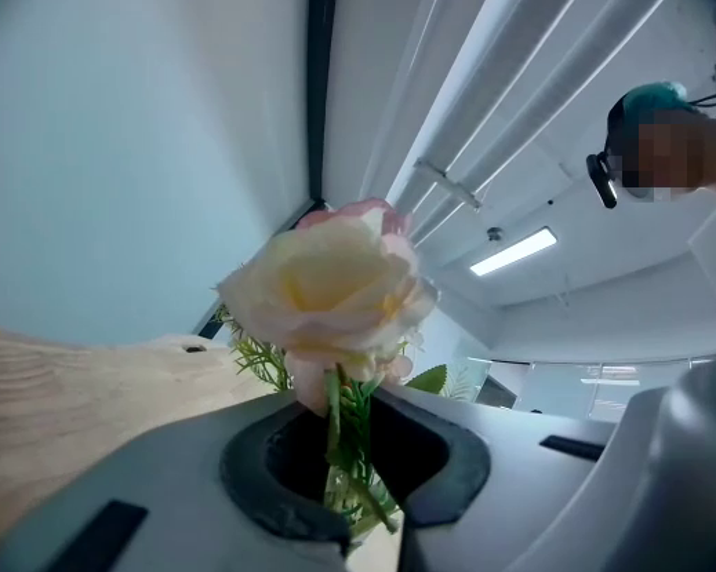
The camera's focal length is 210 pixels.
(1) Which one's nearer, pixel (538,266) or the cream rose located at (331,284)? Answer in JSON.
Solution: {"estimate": "cream rose located at (331,284)"}
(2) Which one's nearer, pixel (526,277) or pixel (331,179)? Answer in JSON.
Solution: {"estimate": "pixel (331,179)"}
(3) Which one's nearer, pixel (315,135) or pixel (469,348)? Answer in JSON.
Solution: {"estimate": "pixel (315,135)"}
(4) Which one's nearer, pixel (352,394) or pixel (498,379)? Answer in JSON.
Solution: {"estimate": "pixel (352,394)"}
